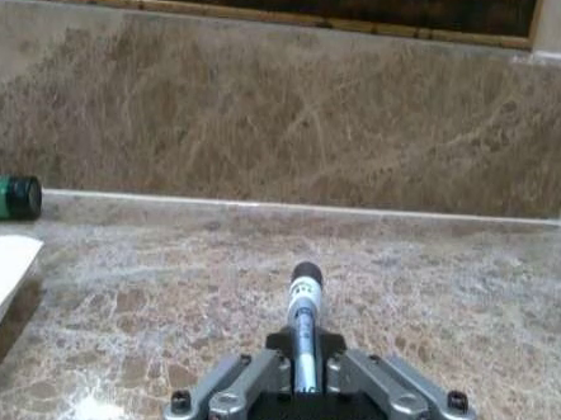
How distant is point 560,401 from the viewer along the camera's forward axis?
0.228m

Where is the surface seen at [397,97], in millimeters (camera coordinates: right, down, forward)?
(102, -74, 359)

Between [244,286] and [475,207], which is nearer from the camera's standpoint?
[244,286]

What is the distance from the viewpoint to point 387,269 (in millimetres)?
317

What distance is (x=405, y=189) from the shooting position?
1.267 feet

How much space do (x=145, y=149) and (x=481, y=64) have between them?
30.0 centimetres

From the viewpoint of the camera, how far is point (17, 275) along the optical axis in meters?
0.227

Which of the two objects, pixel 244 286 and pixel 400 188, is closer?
pixel 244 286

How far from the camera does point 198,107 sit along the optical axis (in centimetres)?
35.0

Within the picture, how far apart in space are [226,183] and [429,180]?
0.189 m

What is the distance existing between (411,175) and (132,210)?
9.92 inches

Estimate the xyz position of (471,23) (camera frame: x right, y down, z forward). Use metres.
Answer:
(0.164, -0.120, 0.353)

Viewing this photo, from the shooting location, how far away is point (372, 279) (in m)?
0.306

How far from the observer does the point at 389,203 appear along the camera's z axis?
389 millimetres

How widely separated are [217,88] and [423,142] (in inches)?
7.35

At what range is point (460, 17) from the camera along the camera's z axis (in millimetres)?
348
